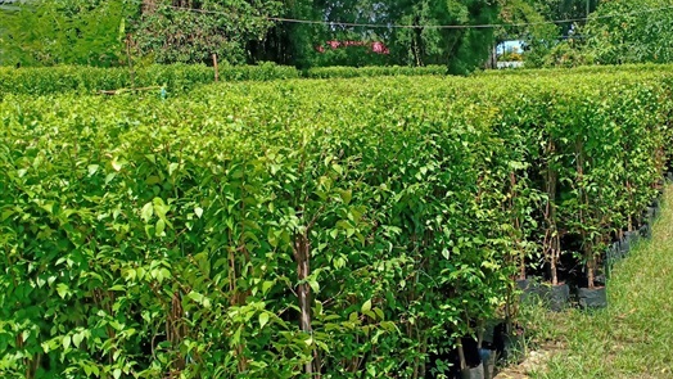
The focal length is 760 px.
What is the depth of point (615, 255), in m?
5.59
